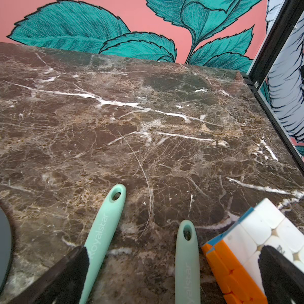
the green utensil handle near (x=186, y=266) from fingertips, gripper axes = right: 1.1 centimetres / down: 5.1 centimetres / forward: 2.6 centimetres
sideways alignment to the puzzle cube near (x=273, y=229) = right: 7.3 centimetres
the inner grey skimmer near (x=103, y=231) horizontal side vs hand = left
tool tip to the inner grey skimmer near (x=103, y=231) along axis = 4.1 centimetres
